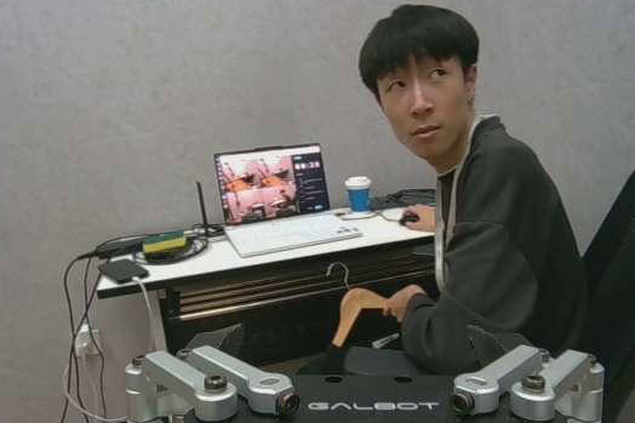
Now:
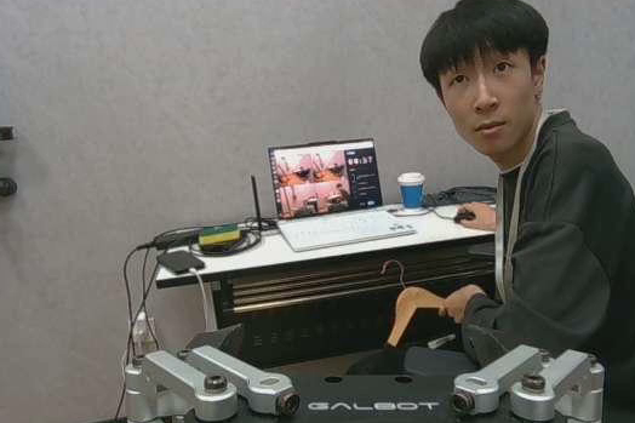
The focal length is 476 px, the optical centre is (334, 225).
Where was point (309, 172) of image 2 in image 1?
[254, 178]
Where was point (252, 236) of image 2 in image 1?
[199, 243]
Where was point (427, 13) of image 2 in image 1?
[368, 21]
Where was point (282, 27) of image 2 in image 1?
[226, 32]
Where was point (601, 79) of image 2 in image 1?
[533, 86]
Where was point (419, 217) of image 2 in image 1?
[366, 220]
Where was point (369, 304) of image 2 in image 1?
[315, 307]
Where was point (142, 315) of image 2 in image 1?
[85, 327]
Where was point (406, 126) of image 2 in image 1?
[352, 131]
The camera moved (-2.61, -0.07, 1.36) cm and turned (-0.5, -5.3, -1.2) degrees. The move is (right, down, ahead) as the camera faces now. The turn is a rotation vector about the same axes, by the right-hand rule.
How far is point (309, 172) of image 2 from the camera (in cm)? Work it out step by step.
Match in image 1: (254, 178)
Lens distortion: small
With the camera's turn undone = (254, 178) rotated by (0.5, 5.3, 1.2) degrees = (300, 173)
Disparity in x = 300 - 309 = -9 px, too small to triangulate
Depth: about 147.4 cm
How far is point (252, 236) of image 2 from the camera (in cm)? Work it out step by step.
Match in image 1: (199, 243)
Lens distortion: small
With the camera's turn undone = (199, 243) rotated by (0.5, 5.3, 1.2) degrees = (245, 236)
Disparity in x = 245 - 252 = -7 px, too small to triangulate
Depth: about 138.9 cm
